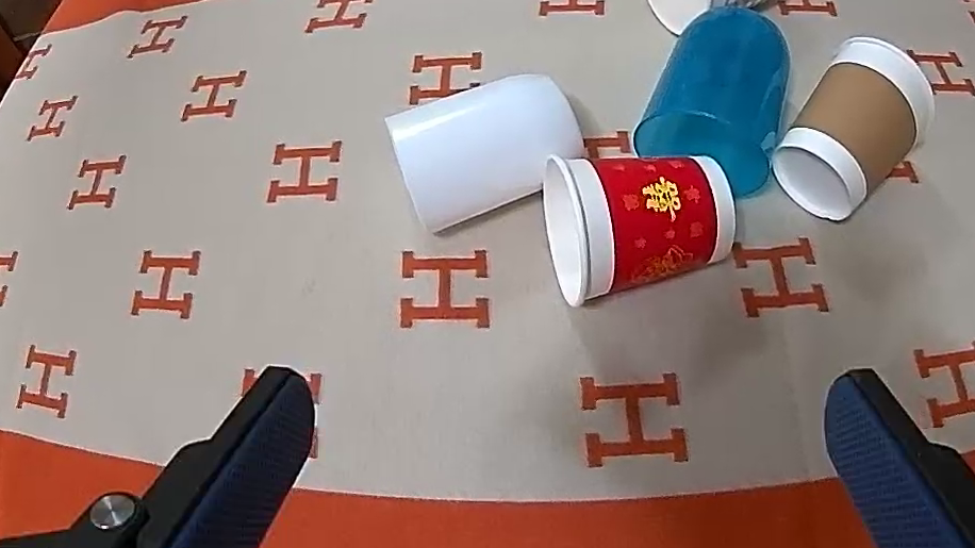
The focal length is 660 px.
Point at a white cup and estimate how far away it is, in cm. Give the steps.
Position in the image: (472, 149)
Edges: (403, 178), (572, 110)
Size in the image = sqrt((572 - 403)^2 + (178 - 110)^2) = 182 px
Physical size ≈ 9.2 cm
Distance = focal length * physical size / size in the image = 660 * 9.2 / 182 = 33.4 cm
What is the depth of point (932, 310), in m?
0.312
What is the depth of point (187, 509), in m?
0.071
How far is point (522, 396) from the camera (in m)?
0.300
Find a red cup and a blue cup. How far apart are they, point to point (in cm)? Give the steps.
Red cup: pixel (626, 220), depth ≈ 28.2 cm
Blue cup: pixel (714, 105), depth ≈ 31.5 cm
Offset across the image ≈ 7.3 cm
Depth offset = 31.5 - 28.2 = 3.3 cm
Straight-line distance = sqrt(offset across the image^2 + depth offset^2) = sqrt(7.3^2 + 3.3^2) = 8.0 cm
